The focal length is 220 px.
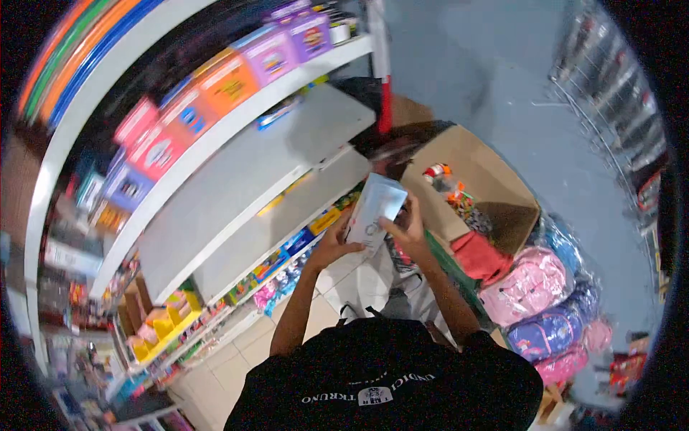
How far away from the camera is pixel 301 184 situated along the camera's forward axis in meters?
0.860

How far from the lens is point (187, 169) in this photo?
0.319 metres

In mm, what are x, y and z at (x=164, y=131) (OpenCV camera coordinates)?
(-262, -133, 240)

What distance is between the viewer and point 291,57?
0.297 metres

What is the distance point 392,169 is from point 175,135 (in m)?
0.939

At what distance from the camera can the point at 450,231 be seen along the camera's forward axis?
66.6cm

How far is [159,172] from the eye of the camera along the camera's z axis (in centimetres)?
27.6

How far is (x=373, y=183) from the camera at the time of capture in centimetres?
39.4

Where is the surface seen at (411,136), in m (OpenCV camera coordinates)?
(0.335, -0.373, 0.910)

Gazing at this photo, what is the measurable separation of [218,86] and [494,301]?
111.6 centimetres

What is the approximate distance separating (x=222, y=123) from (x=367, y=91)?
2.605ft

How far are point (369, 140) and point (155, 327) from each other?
134.3 centimetres

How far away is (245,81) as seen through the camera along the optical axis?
10.85 inches

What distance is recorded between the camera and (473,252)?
2.039 feet

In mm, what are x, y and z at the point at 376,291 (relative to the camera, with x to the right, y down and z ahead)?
(256, 466, 1366)

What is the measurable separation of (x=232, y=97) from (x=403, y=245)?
39.7 centimetres

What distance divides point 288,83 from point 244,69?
0.102 meters

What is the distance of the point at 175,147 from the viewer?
273 mm
